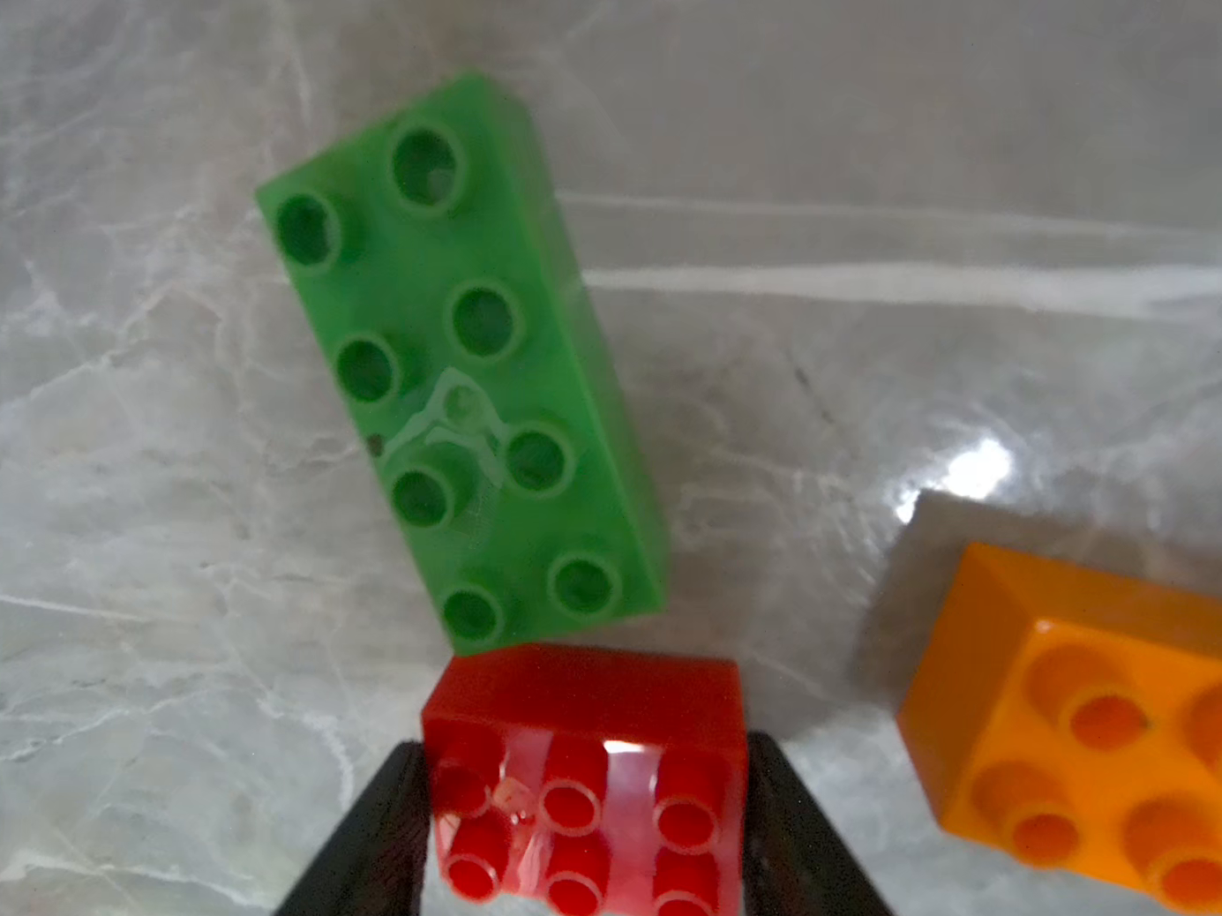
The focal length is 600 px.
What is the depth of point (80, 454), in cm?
11.5
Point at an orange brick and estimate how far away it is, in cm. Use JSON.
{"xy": [1158, 739], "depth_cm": 7.0}
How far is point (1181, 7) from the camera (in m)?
0.07
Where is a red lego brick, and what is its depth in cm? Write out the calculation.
Pixel: (588, 757)
Edge pixels: (429, 781), (743, 803)
Apparent span = √((743 - 429)² + (803 - 781)²) = 315 px
Physical span ≈ 4.7 cm
Distance = focal length × physical span / apparent span = 600 × 4.7 / 315 = 9.0 cm
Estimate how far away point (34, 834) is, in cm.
15.4
